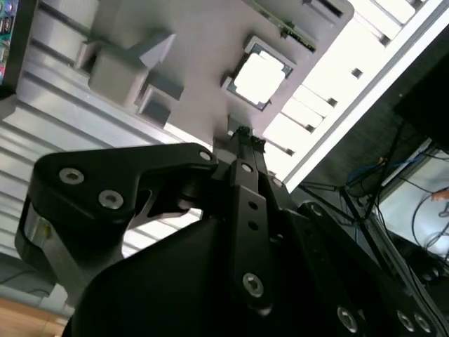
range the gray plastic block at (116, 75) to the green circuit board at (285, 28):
17.2 cm
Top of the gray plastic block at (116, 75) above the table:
14.7 cm
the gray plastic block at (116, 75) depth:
16.9 cm
